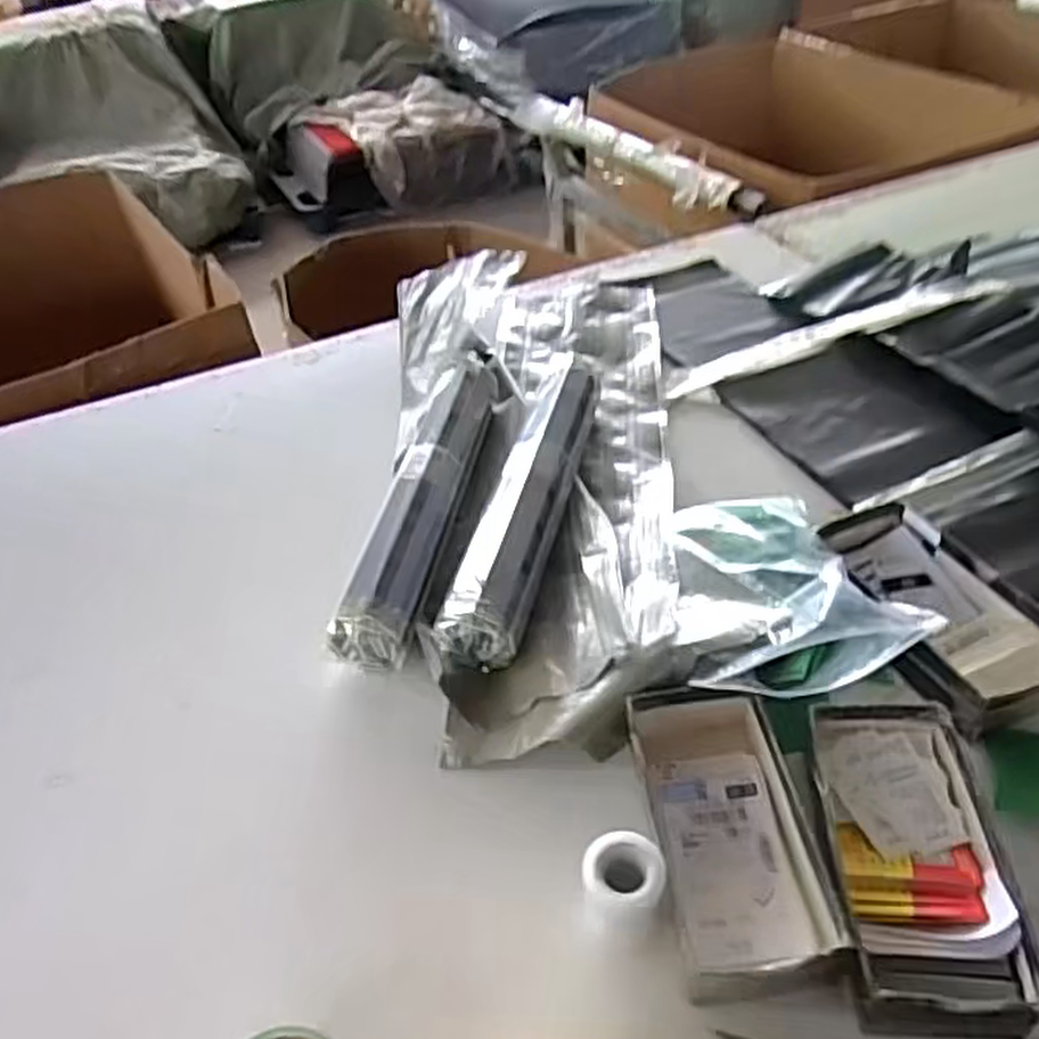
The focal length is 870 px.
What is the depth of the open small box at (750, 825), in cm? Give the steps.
Edge pixels: (693, 690), (764, 993)
Physical size: about 22.8 cm
Size in pixels = sqrt((764 - 693)^2 + (993 - 690)^2) = 311 px
Distance = focal length * physical size / size in pixels = 870 * 22.8 / 311 = 63.8 cm
